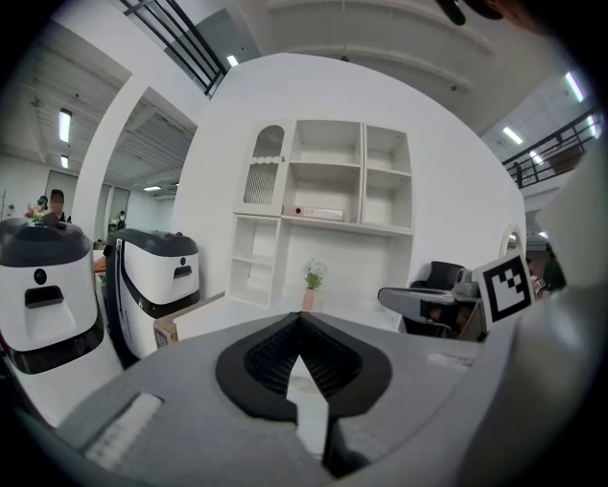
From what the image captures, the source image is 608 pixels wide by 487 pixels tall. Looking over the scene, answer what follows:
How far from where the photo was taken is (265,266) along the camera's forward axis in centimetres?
103.6

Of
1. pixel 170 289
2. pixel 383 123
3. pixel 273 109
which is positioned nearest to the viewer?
pixel 170 289

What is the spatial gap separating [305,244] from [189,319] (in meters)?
0.785

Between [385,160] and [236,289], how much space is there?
139.3 cm

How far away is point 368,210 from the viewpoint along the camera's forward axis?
3.027 ft

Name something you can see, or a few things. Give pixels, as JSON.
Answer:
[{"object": "wall shelves", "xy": [327, 204]}]

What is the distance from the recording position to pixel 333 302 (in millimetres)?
951

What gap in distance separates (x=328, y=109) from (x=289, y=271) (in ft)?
4.570

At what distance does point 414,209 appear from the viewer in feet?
2.175

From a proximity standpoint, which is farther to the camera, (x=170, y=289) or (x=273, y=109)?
(x=273, y=109)

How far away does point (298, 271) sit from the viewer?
99.8 centimetres

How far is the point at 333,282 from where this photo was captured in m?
0.957

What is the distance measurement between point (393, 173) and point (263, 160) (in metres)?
0.745

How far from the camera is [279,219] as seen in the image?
2.486ft

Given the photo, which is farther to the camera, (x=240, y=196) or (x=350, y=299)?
(x=350, y=299)

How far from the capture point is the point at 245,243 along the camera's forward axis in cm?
94.7

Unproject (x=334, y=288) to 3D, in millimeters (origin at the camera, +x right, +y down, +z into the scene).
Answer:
(206, 305, 955)

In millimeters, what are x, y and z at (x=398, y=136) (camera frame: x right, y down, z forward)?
(604, -678, 698)
